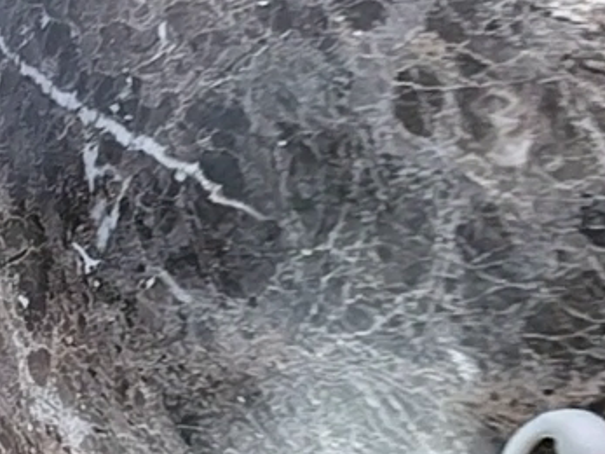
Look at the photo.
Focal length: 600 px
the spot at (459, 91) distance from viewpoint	14.3 cm
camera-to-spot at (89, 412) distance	19.9 cm
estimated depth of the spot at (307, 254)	16.0 cm
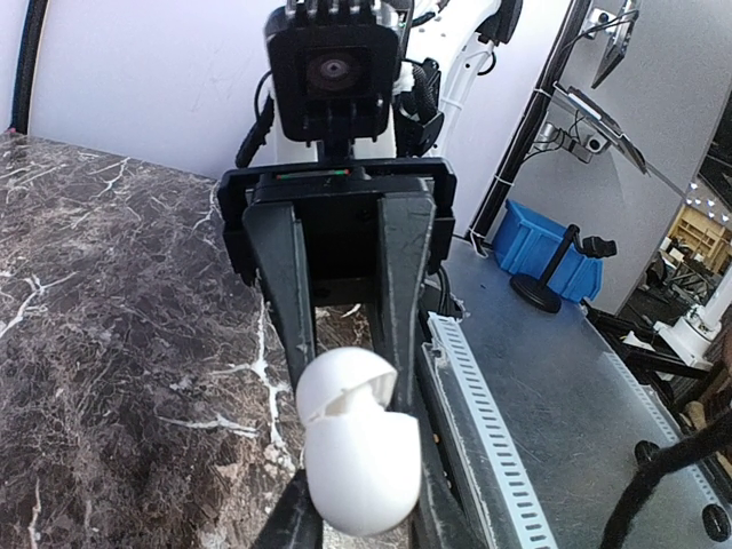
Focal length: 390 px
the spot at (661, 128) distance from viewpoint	86.8 cm
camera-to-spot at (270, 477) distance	23.1 cm
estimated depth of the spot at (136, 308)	31.3 cm
